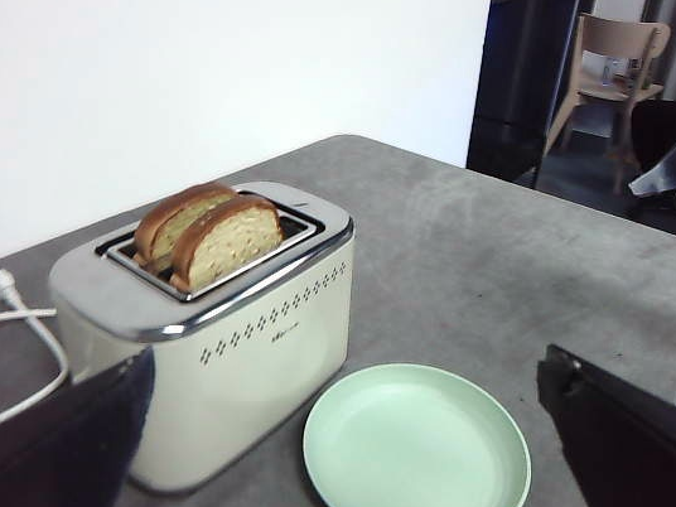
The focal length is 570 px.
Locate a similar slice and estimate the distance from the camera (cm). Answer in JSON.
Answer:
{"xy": [178, 215], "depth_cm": 45.6}

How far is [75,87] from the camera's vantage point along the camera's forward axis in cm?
79.6

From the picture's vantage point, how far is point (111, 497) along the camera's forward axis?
0.112 meters

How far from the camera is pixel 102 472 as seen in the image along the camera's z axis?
4.24 inches

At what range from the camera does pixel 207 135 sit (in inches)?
40.19

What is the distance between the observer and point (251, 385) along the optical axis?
47.4cm

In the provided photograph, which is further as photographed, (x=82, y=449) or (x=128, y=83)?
(x=128, y=83)

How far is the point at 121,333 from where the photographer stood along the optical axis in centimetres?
39.2

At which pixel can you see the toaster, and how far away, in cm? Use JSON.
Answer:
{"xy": [241, 351], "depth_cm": 44.5}

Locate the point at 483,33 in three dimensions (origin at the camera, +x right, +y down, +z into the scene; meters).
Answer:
(0.439, -0.664, 1.718)

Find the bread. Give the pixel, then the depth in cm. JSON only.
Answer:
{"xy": [230, 241], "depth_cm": 44.3}

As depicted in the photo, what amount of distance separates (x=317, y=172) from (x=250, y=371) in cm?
68.7

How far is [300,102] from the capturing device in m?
1.184

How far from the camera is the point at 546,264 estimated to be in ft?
2.712

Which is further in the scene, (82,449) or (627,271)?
(627,271)

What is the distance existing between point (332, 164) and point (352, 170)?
5.0cm

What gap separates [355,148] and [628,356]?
0.725 metres

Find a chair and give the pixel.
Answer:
[619,37]

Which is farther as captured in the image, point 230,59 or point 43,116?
point 230,59

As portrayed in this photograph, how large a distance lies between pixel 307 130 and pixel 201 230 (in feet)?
2.791

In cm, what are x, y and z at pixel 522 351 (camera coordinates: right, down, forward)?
(21.4, 11.3, 66.0)
